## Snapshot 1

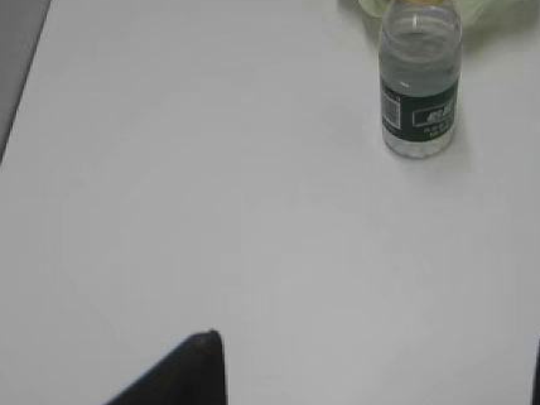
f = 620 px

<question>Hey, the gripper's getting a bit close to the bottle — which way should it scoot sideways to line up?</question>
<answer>Right.</answer>
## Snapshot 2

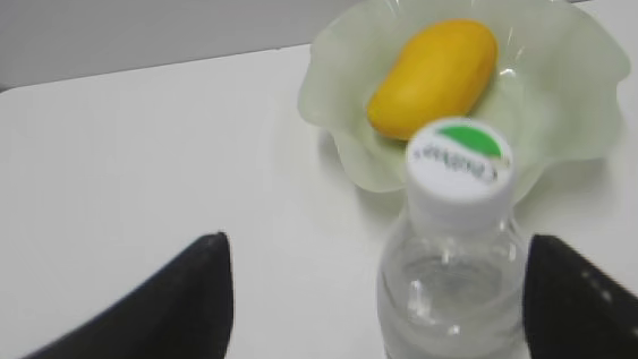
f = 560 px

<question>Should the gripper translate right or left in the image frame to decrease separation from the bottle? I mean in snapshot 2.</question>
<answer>Right.</answer>
